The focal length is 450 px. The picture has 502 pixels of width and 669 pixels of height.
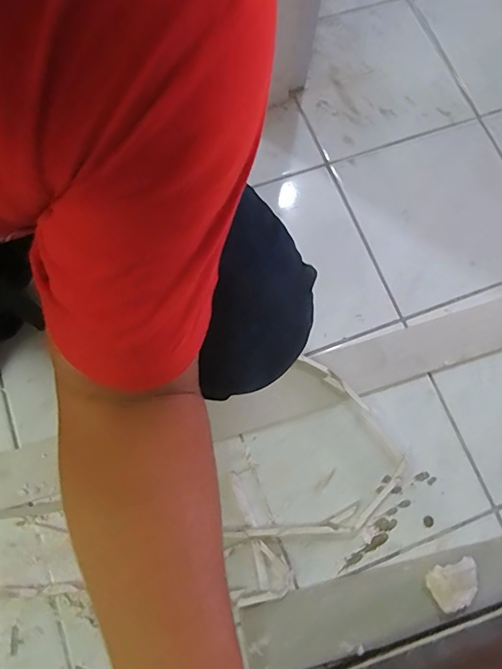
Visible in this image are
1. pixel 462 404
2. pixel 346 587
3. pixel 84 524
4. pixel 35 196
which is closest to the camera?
pixel 35 196

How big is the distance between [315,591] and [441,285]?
1.599 ft

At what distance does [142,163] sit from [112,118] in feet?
0.056

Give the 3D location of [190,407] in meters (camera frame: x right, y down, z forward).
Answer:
(-0.039, 0.047, 0.292)

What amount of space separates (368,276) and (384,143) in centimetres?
24.9

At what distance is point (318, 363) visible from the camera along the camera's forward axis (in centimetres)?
65.7

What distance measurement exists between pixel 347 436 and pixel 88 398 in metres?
0.451

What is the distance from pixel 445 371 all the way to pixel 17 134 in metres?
0.651

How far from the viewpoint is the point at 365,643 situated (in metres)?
0.571

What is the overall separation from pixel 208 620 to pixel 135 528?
2.41 inches

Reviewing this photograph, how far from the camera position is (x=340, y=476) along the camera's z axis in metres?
0.636

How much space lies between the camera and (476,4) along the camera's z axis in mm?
893

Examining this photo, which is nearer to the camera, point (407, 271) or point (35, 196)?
point (35, 196)

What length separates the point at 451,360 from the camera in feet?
2.236

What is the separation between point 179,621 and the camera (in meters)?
0.234

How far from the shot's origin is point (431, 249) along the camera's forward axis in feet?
2.451

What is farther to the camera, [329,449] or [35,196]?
[329,449]

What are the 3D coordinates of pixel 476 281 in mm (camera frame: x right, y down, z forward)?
(363, -85, 726)

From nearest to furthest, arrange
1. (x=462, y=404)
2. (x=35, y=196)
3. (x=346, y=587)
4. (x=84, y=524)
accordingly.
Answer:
(x=35, y=196), (x=84, y=524), (x=346, y=587), (x=462, y=404)

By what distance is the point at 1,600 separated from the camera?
578mm

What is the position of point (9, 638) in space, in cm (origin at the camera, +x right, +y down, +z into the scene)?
(-30.3, 38.1, 56.6)

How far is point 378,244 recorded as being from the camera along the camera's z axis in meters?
0.738
